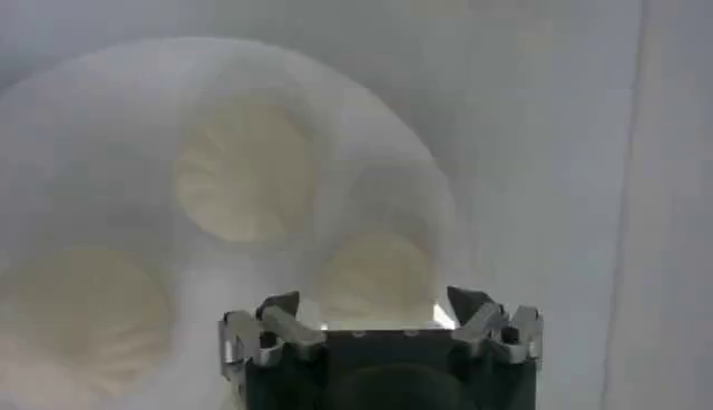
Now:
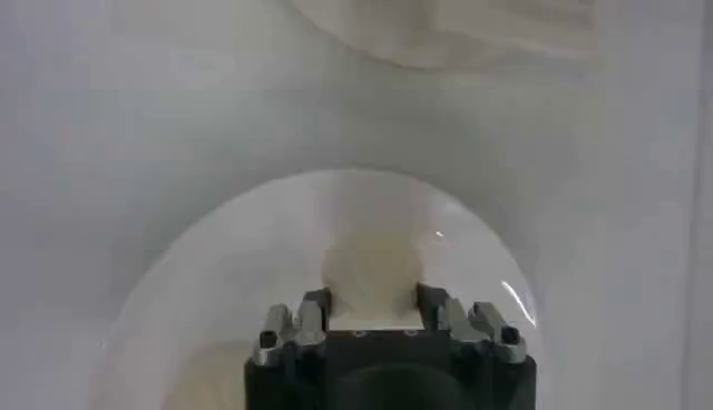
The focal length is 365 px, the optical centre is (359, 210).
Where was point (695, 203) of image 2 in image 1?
[630, 149]
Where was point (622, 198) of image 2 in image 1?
[560, 134]
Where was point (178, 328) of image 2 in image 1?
[10, 214]
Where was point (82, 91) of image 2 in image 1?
out of view
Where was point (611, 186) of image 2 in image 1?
[550, 120]
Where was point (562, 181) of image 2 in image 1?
[499, 106]
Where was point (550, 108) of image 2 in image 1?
[491, 27]
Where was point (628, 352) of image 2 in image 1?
[559, 296]
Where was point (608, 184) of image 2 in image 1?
[547, 117]
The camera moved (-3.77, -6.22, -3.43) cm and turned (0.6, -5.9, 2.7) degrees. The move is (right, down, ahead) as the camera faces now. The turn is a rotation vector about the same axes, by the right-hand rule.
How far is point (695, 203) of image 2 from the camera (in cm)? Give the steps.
Same point in image 1: (630, 149)
Lens distortion: small
Without the rotation = (630, 149) rotated by (-0.6, 5.9, -2.7) degrees = (689, 133)
Disparity in y = 133 - 203 = -70 px
Pixels from centre = 133 - 210 = -77 px
Depth = (focal length · move down - pixels from centre · move ahead) / disparity = (365 · (-6.22) - (-77) · (-3.43)) / (-70) = (-2270.3 - 264.11) / (-70) = -2534.41 / (-70) = 36.2 cm
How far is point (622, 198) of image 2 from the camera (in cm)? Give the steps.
Same point in image 1: (560, 134)
Lens distortion: small
Without the rotation = (560, 134) rotated by (-0.6, 5.9, -2.7) degrees = (607, 122)
Disparity in y = 122 - 198 = -76 px
Pixels from centre = 122 - 210 = -88 px
Depth = (focal length · move down - pixels from centre · move ahead) / disparity = (365 · (-6.22) - (-88) · (-3.43)) / (-76) = (-2270.3 - 301.84) / (-76) = -2572.14 / (-76) = 33.8 cm
